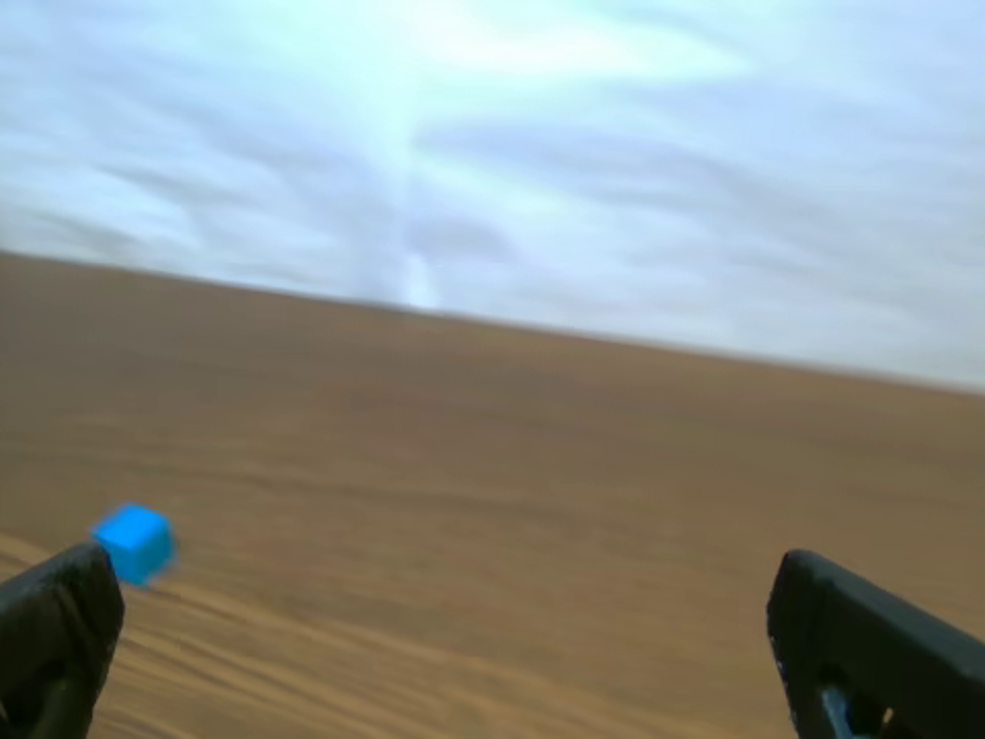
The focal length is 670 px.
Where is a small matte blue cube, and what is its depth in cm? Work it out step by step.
Position in the image: (136, 540)
Opposite edges: (116, 511), (159, 571)
Size in pixels = sqrt((159 - 116)^2 + (571 - 511)^2) = 74 px
True size: about 3.9 cm
Depth = focal length * true size / size in pixels = 670 * 3.9 / 74 = 35.3 cm
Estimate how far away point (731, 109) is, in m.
0.502
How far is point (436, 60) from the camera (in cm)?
55.1
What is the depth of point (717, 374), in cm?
55.9
